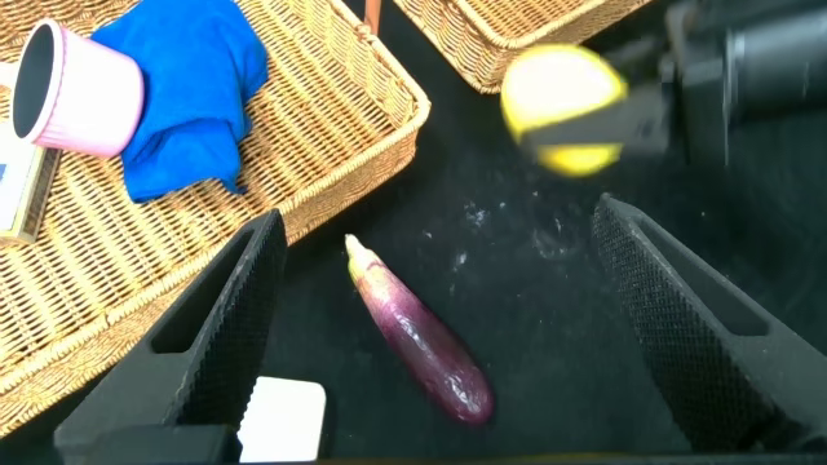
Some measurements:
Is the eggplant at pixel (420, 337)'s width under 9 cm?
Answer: Yes
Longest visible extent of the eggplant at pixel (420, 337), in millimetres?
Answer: Looks like 171 mm.
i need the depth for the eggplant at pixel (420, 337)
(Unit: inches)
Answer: Estimated at 11.8 in.
